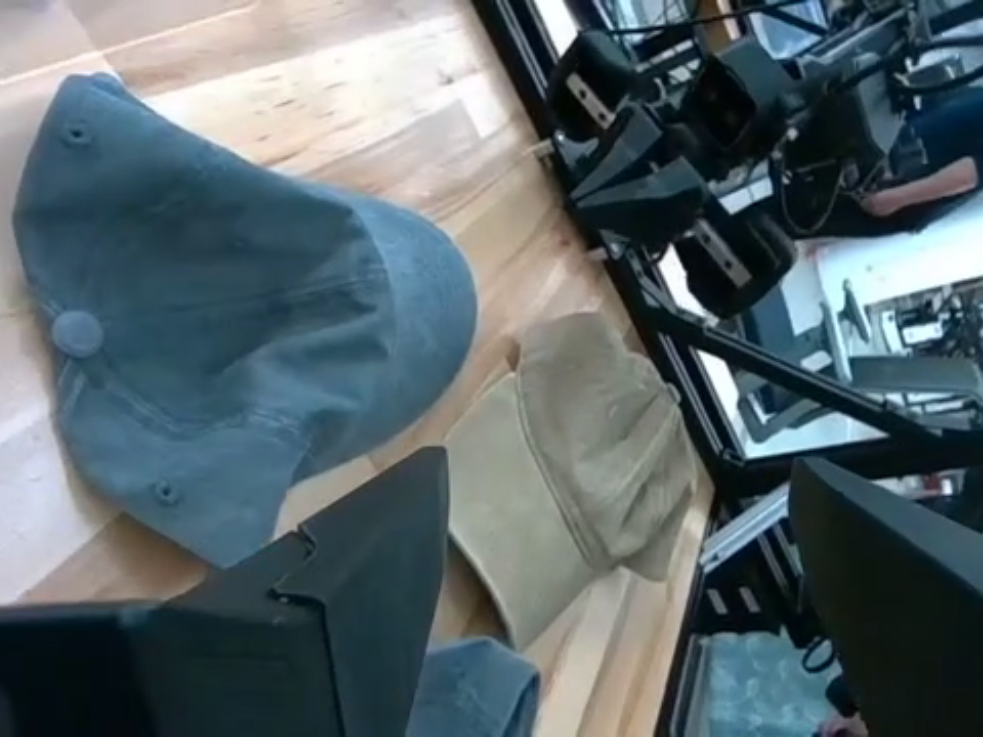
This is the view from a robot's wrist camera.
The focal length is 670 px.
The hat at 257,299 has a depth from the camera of 11.6 inches.
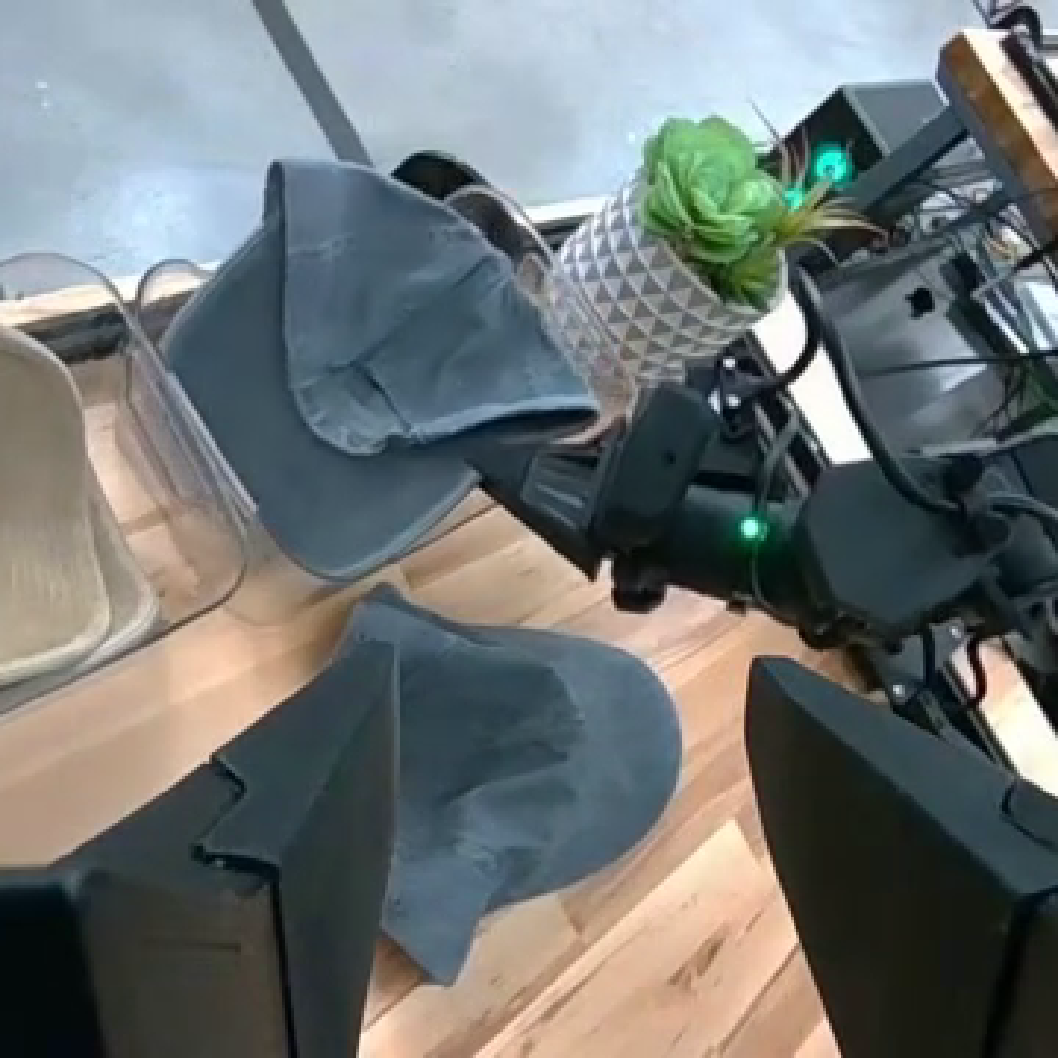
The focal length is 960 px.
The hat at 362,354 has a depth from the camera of 20.5 inches.
